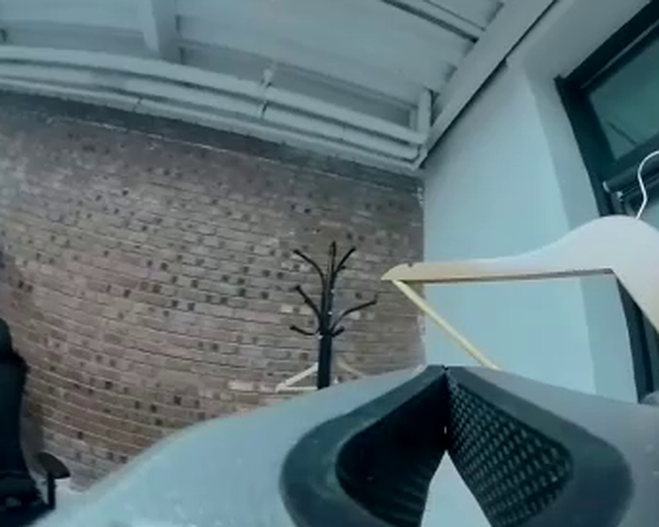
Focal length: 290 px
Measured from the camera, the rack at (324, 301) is 1211 mm away.
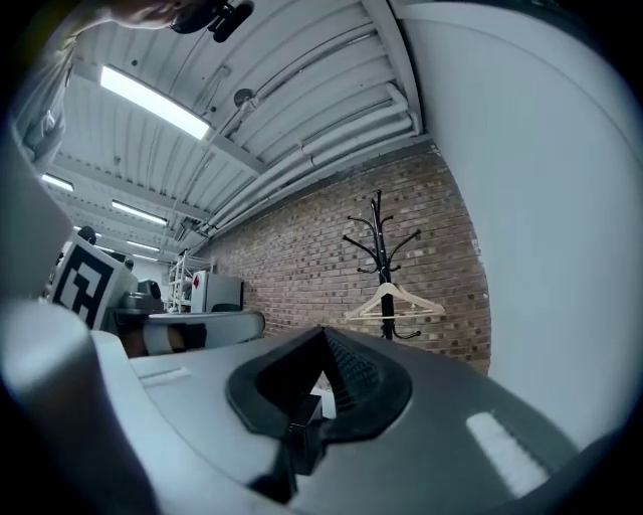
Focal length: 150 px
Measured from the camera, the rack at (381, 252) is 703 mm away.
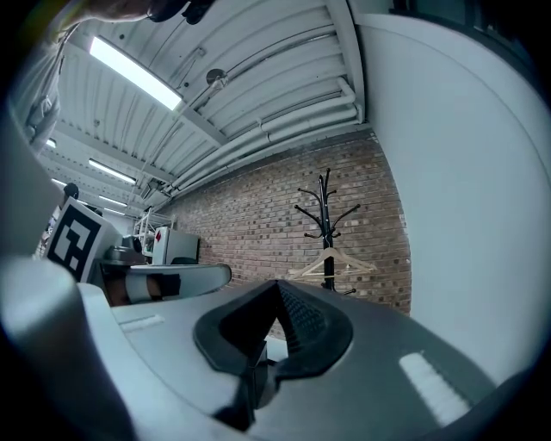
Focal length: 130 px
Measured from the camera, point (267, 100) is 1186 mm away.
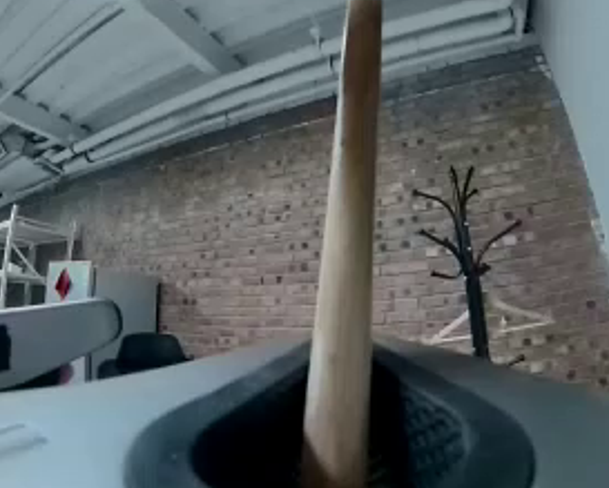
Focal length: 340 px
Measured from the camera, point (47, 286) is 1906 mm away.
